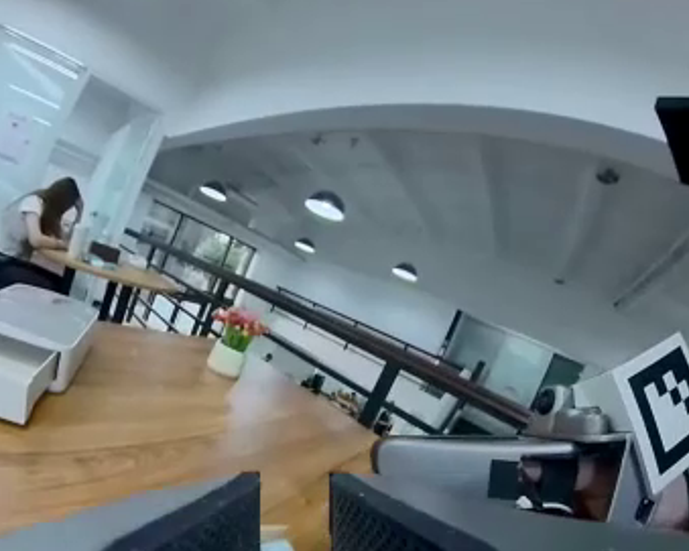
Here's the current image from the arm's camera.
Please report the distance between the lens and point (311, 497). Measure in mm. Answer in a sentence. Seen from the camera, point (311, 497) lies at a depth of 410mm.
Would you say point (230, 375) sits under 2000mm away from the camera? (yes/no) Yes
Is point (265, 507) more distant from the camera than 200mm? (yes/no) Yes
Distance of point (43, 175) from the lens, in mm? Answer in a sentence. Measured from the camera, point (43, 175) is 2128mm away.
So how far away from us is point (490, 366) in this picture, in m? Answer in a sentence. Point (490, 366) appears at a camera distance of 6.786m.
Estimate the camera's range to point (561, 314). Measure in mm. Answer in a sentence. Point (561, 314) appears at a camera distance of 5821mm.
